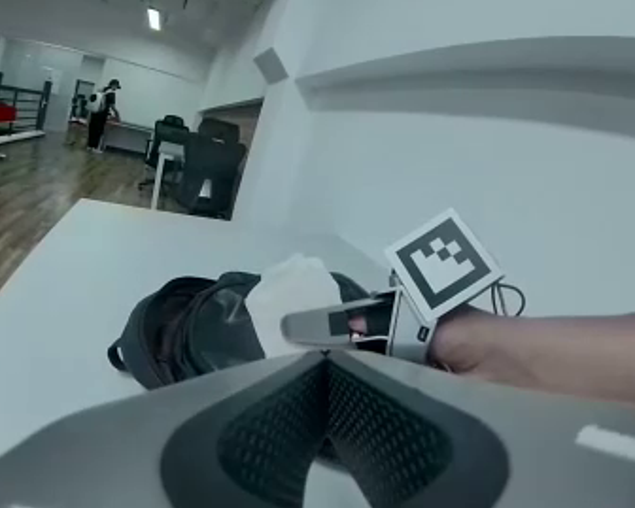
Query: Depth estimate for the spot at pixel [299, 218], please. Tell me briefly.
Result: The distance between the lens and the spot at pixel [299, 218] is 1.580 m.
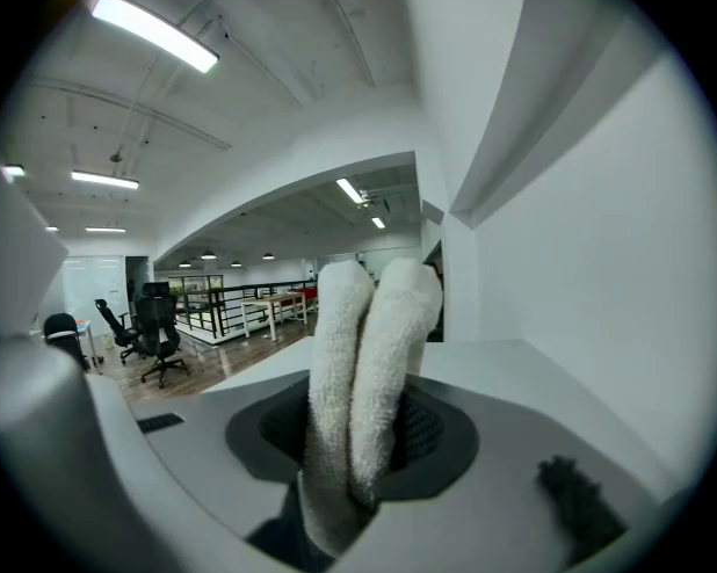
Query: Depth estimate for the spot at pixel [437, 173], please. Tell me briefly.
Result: The distance between the lens and the spot at pixel [437, 173] is 1.172 m.
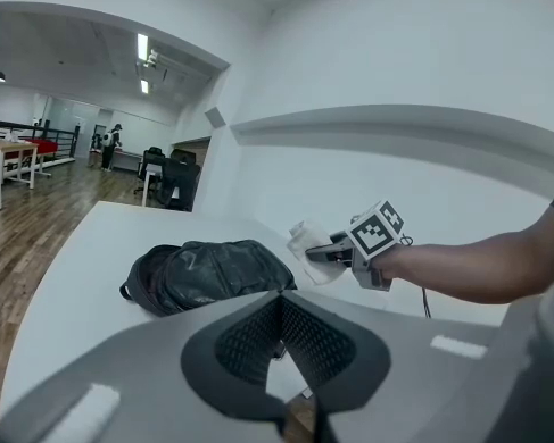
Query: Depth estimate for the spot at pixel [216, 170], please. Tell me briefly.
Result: The distance between the lens and the spot at pixel [216, 170] is 1.594 m.
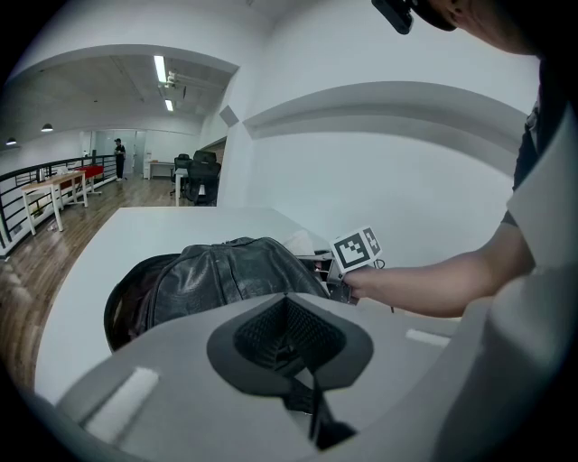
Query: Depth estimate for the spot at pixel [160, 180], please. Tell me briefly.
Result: The distance between the lens and the spot at pixel [160, 180] is 3.951 m.
